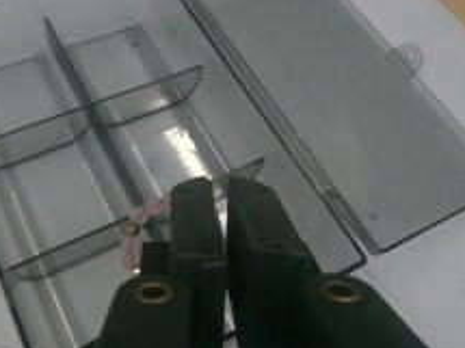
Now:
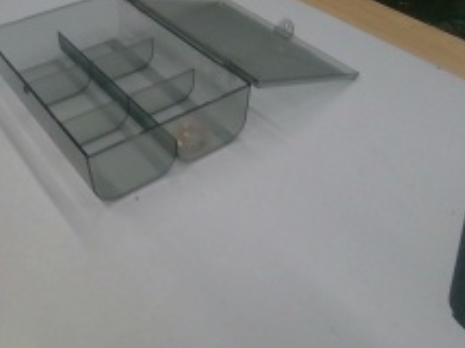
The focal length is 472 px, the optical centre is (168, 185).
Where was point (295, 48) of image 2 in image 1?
[417, 101]
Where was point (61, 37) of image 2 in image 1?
[50, 30]
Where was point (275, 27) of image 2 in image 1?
[391, 48]
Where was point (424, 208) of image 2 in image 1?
out of view
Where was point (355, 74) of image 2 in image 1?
out of view
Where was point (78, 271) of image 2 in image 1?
out of view
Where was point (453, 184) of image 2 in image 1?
out of view
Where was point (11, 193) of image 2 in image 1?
out of view
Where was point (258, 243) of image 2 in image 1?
out of view
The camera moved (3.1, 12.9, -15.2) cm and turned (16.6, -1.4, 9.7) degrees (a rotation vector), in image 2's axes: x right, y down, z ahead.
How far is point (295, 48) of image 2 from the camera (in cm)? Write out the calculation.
In image 1: (417, 101)
Lens distortion: small
Without the rotation = (417, 101) rotated by (-16.6, 1.4, -9.7) degrees = (420, 197)
Disparity in y = 197 - 48 = 149 px
Pixels from centre = 197 - 185 = 12 px
Depth = (focal length * move down - pixels from centre * move ahead) / disparity = (472 * 12.9 - 12 * (-15.2)) / 149 = (6088.8 - (-182.4)) / 149 = 6271.2 / 149 = 42.1 cm
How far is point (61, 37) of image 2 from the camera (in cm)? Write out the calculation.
In image 1: (50, 30)
Lens distortion: small
Without the rotation = (50, 30) rotated by (-16.6, 1.4, -9.7) degrees = (55, 192)
Disparity in y = 192 - 37 = 155 px
Pixels from centre = 192 - 185 = 7 px
Depth = (focal length * move down - pixels from centre * move ahead) / disparity = (472 * 12.9 - 7 * (-15.2)) / 155 = (6088.8 - (-106.4)) / 155 = 6195.2 / 155 = 40.0 cm
